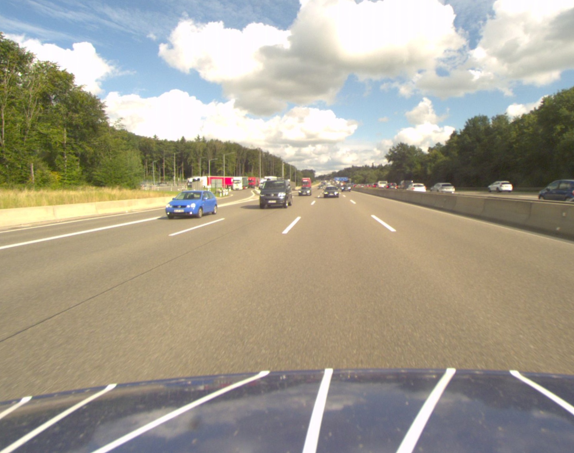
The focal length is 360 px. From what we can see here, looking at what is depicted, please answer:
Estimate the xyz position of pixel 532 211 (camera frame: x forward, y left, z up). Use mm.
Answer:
(10672, -7875, 463)

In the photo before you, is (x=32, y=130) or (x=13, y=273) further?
(x=32, y=130)

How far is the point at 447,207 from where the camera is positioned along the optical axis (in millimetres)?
18750

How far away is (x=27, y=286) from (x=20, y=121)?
216ft

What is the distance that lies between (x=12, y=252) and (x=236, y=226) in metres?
6.98

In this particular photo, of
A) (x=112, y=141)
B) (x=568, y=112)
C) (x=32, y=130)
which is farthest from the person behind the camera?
(x=112, y=141)

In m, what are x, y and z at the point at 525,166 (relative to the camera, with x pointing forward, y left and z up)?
(60.44, -43.84, 10.95)

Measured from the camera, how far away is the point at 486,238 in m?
9.81

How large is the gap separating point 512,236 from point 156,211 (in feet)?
77.2

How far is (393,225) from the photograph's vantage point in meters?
13.5

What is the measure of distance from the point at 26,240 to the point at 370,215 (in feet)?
45.1

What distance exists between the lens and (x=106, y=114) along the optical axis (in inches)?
3096

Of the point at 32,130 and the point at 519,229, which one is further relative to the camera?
the point at 32,130

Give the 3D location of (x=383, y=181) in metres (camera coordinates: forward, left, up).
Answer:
(68.85, -19.41, 8.98)

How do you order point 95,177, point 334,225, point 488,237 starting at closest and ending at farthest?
point 488,237 → point 334,225 → point 95,177

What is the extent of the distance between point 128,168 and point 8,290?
68.8 meters

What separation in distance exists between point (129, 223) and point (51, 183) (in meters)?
42.1

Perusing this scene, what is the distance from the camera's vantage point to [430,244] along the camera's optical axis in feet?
30.8

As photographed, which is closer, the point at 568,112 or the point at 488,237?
the point at 488,237

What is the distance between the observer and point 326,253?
8749 millimetres

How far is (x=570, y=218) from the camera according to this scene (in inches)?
347

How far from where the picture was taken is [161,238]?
504 inches

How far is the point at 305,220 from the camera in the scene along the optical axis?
16712 mm
